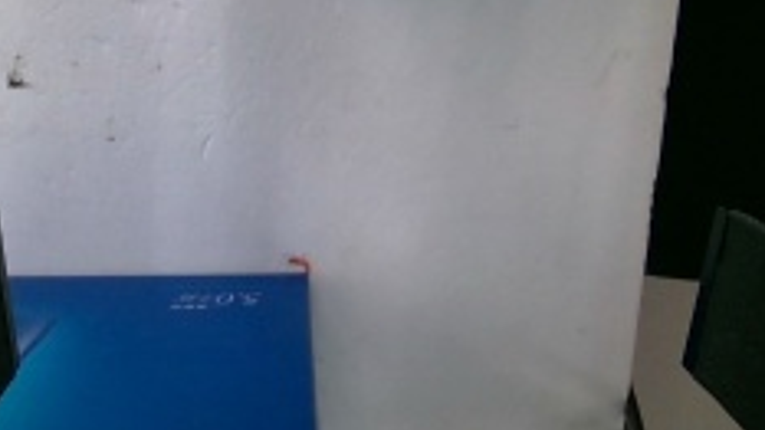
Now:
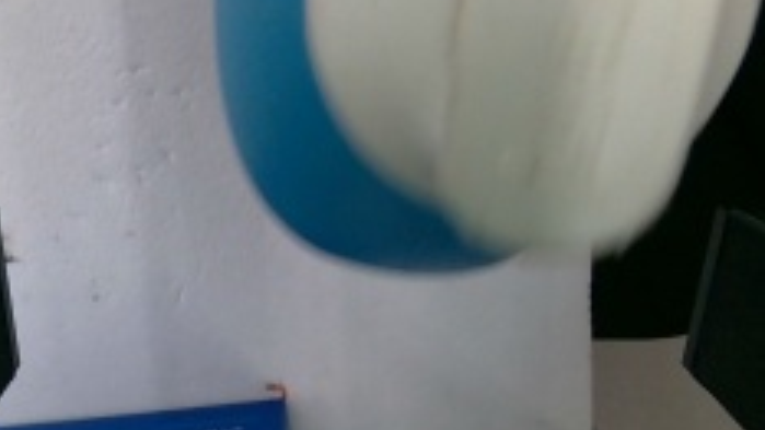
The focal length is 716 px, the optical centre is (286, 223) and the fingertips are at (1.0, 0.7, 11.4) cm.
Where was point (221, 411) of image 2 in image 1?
[237, 280]
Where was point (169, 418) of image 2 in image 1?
[179, 280]
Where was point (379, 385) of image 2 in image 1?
[410, 276]
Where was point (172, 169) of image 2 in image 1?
out of view
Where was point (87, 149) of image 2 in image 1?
out of view
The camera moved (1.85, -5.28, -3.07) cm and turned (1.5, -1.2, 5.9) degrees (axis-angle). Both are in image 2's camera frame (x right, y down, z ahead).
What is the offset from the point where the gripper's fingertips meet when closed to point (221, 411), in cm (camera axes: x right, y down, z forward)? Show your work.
Same point in image 1: (237, 280)
Lens distortion: small
Corrected for the turn = (237, 280) rotated by (-1.5, 1.2, -5.9) degrees = (259, 303)
Shift in y = 303 - 411 = -108 px
Pixels from centre = 303 - 223 = 80 px
Depth = (focal length * move down - pixels from centre * move ahead) / shift = (716 * (-5.28) - 80 * (-3.07)) / (-108) = (-3780.48 - (-245.6)) / (-108) = -3534.88 / (-108) = 32.7 cm
Right of the camera = (x - centre x) * depth / focal length = (221 - 286) * 32.7 / 716 = -3.0 cm
Down from the camera = (y - centre y) * depth / focal length = (411 - 223) * 32.7 / 716 = 8.6 cm
From the fingertips = (right, down, depth) - fingertips = (-3.0, 8.6, 32.7) - (1.0, 0.7, 11.4) = (-4.0, 7.9, 21.3) cm
Between the fingers? no
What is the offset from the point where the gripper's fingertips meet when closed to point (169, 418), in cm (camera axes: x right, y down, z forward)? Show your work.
Same point in image 1: (179, 280)
Lens distortion: small
Corrected for the turn = (179, 280) rotated by (-1.5, 1.2, -5.9) degrees = (201, 309)
Shift in y = 309 - 418 = -109 px
Pixels from centre = 309 - 223 = 86 px
Depth = (focal length * move down - pixels from centre * move ahead) / shift = (716 * (-5.28) - 86 * (-3.07)) / (-109) = (-3780.48 - (-264.02)) / (-109) = -3516.46 / (-109) = 32.3 cm
Right of the camera = (x - centre x) * depth / focal length = (169 - 286) * 32.3 / 716 = -5.3 cm
Down from the camera = (y - centre y) * depth / focal length = (418 - 223) * 32.3 / 716 = 8.8 cm
From the fingertips = (right, down, depth) - fingertips = (-5.3, 8.8, 32.3) - (1.0, 0.7, 11.4) = (-6.3, 8.1, 20.9) cm
Between the fingers? no
